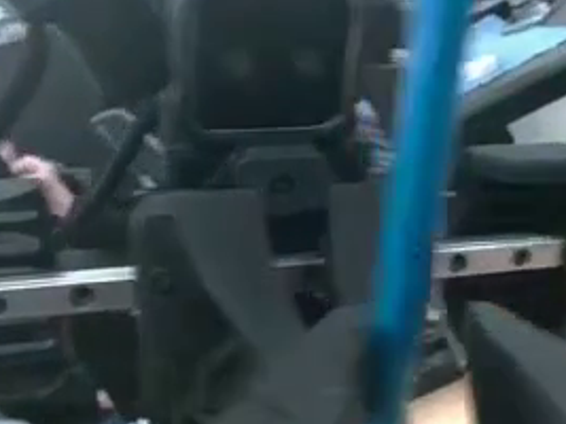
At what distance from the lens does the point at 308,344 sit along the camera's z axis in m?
0.089

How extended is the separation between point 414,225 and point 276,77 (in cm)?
10.5

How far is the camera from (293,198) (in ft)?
0.614

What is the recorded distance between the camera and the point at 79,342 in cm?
19.3

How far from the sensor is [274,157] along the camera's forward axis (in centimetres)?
18.8

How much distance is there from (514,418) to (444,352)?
63.3 cm

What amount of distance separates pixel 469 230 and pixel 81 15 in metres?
0.139

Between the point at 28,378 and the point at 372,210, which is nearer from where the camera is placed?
the point at 372,210

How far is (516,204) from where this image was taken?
192 millimetres

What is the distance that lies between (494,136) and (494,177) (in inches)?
32.85

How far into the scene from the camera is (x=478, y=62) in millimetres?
1135

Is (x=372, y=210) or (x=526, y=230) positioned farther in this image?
(x=526, y=230)

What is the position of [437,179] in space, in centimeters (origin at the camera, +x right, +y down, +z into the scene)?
(2.0, -0.4, 8.7)

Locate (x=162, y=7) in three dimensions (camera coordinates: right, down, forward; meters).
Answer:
(-0.038, -0.065, 0.224)

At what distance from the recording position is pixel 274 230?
0.185 meters

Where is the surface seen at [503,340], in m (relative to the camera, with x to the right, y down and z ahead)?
(0.029, 0.017, 0.087)

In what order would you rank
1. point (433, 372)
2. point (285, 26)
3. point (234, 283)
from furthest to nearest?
point (433, 372)
point (285, 26)
point (234, 283)

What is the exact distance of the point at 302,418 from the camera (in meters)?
0.068

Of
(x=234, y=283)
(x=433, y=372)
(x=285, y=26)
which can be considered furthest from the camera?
(x=433, y=372)

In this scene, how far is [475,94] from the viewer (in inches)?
38.87

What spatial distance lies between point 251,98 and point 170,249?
51 millimetres

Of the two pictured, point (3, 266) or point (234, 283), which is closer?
point (234, 283)

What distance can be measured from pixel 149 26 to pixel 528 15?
1.199 meters
